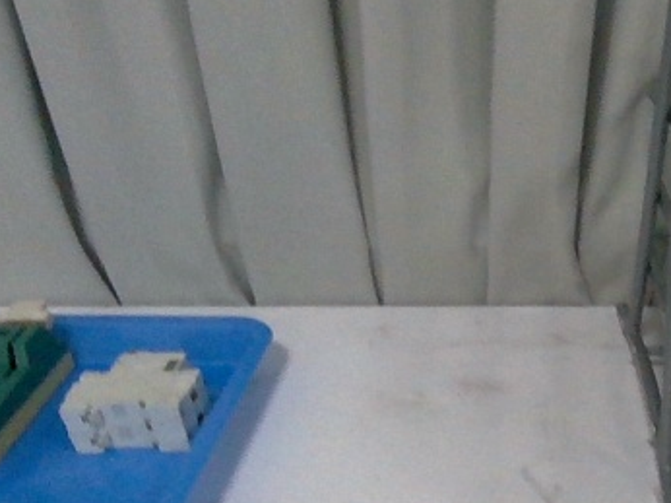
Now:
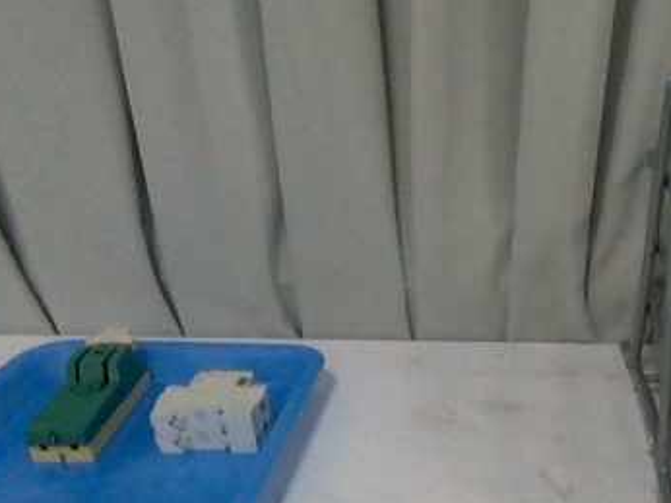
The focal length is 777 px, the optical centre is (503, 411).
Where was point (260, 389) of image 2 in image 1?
[192, 375]
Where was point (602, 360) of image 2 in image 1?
[596, 327]
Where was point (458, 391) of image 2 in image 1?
[429, 368]
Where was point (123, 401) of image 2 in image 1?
[35, 390]
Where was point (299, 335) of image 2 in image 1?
[251, 301]
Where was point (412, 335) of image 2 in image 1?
[378, 299]
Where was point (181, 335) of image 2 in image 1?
[114, 303]
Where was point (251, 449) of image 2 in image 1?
[181, 447]
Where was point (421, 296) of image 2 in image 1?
[386, 255]
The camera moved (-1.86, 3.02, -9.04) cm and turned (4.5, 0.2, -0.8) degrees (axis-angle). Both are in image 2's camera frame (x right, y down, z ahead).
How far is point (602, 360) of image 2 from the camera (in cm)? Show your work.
In image 1: (596, 327)
Lens distortion: small
Without the rotation = (596, 327) rotated by (-4.5, -0.2, 0.8) degrees = (593, 390)
Shift in y = 390 - 360 = 30 px
Pixels from centre = 390 - 411 = -21 px
Depth = (focal length · move down - pixels from centre · move ahead) / shift = (777 · 3.02 - (-21) · (-9.04)) / 30 = (2346.54 - 189.84) / 30 = 2156.7 / 30 = 71.9 cm
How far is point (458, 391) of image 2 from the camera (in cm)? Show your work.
In image 1: (429, 368)
Lens distortion: small
Without the rotation = (429, 368) rotated by (-4.5, -0.2, 0.8) degrees = (427, 428)
Shift in y = 428 - 391 = 37 px
Pixels from centre = 428 - 411 = 17 px
Depth = (focal length · move down - pixels from centre · move ahead) / shift = (777 · 3.02 - 17 · (-9.04)) / 37 = (2346.54 - (-153.68)) / 37 = 2500.22 / 37 = 67.6 cm
